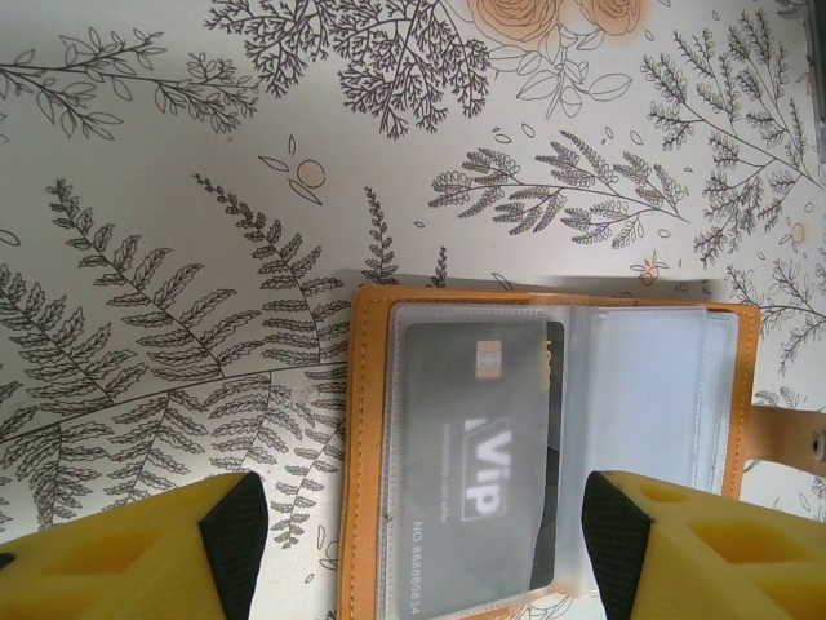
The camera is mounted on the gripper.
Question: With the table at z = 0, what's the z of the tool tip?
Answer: Roughly 0.052 m

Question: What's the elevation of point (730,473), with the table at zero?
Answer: Roughly 0.015 m

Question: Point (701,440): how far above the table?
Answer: Roughly 0.015 m

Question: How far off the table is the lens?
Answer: Roughly 0.134 m

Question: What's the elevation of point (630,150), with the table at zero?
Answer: Roughly 0.000 m

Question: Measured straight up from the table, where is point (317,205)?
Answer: Roughly 0.000 m

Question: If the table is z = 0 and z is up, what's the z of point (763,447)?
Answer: Roughly 0.019 m

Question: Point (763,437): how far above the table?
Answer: Roughly 0.019 m

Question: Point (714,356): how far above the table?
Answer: Roughly 0.016 m

